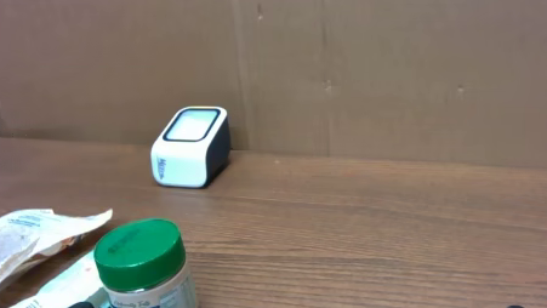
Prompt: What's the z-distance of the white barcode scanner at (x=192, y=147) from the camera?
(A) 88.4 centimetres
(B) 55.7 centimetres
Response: B

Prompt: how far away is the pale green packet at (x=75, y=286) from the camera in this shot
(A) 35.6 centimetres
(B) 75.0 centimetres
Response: A

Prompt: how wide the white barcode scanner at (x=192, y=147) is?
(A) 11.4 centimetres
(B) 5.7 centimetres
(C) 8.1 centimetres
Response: A

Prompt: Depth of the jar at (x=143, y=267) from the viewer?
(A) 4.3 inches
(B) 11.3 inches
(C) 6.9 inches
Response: B

